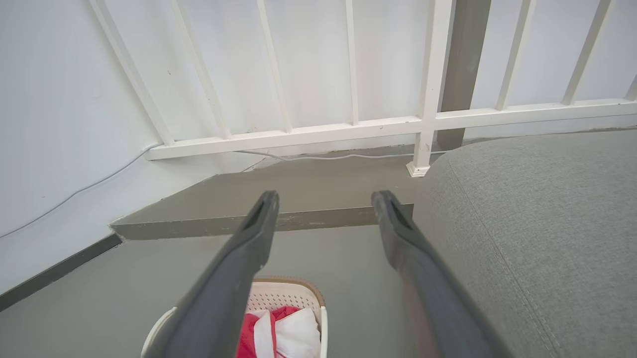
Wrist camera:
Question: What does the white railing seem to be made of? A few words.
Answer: Painted metal

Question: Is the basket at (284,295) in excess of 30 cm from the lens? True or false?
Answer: True

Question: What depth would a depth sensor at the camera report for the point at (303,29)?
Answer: 78.9 cm

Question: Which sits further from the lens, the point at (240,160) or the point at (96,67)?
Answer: The point at (240,160)

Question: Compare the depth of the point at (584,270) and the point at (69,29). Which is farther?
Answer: The point at (69,29)

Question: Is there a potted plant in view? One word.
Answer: No

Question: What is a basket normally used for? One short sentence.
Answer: It is used for holding or carrying things such as laundry.

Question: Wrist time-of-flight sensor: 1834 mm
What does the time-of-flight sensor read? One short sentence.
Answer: The time-of-flight sensor reads 1834 mm.

